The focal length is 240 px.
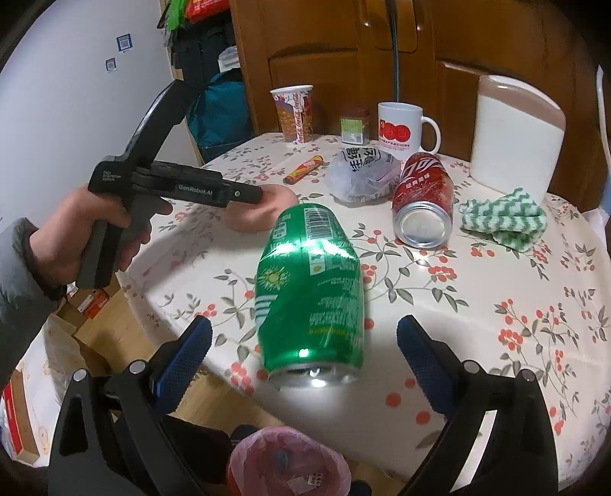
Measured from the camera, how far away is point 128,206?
15.1 cm

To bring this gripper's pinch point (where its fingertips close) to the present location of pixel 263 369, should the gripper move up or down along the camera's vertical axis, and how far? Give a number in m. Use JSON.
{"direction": "down", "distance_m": 0.048}

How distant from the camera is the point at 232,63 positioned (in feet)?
2.450

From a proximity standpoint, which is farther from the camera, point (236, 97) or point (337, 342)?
point (236, 97)

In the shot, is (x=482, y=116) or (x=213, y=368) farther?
(x=482, y=116)

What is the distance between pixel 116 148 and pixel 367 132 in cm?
177.5

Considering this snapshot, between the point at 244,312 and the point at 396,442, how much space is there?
15.6cm

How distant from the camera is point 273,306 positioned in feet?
0.480

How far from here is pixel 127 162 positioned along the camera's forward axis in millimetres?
133

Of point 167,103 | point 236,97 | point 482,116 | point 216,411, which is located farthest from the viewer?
point 216,411

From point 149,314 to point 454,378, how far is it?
56.9cm

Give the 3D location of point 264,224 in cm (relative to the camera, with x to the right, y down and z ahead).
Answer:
(-4.3, -3.3, 26.5)

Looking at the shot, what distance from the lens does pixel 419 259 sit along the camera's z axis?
0.209 metres

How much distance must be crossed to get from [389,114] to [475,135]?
153 millimetres

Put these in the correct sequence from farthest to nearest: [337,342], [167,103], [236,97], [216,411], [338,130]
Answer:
[216,411] → [236,97] → [338,130] → [167,103] → [337,342]

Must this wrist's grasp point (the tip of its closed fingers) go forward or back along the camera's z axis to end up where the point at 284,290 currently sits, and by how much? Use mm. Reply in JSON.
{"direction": "forward", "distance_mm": 28}

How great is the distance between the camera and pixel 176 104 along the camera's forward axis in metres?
0.141

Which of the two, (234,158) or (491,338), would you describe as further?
(234,158)

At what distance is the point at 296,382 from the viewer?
0.471 ft

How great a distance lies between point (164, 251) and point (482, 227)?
14.92 inches

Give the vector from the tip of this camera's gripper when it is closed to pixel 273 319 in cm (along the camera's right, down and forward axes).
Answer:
(-1.8, 0.3, 0.7)

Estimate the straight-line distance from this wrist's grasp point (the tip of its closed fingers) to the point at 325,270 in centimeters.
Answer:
4.4

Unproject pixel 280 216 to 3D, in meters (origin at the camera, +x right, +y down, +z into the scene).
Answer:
(-0.019, -0.032, 0.203)

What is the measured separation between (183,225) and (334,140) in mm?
362

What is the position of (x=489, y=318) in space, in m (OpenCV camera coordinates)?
(0.161, 0.056, 0.149)

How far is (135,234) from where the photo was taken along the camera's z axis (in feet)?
0.613

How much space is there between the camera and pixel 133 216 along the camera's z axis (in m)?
0.170
